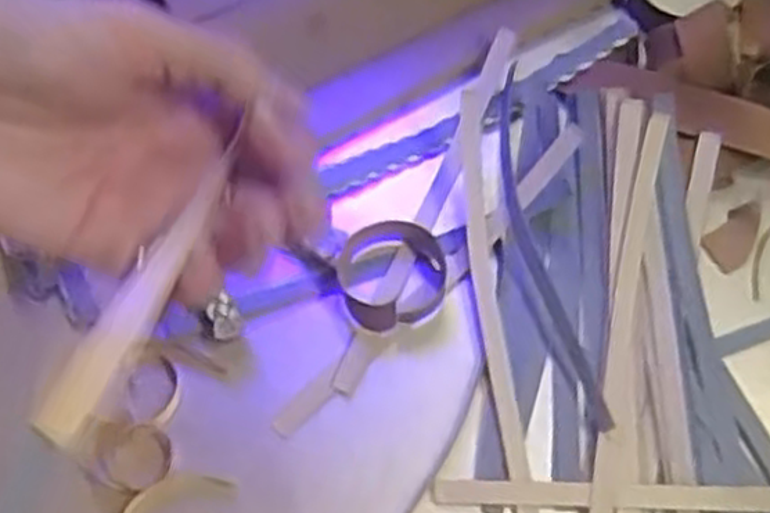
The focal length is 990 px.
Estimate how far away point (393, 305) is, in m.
0.390
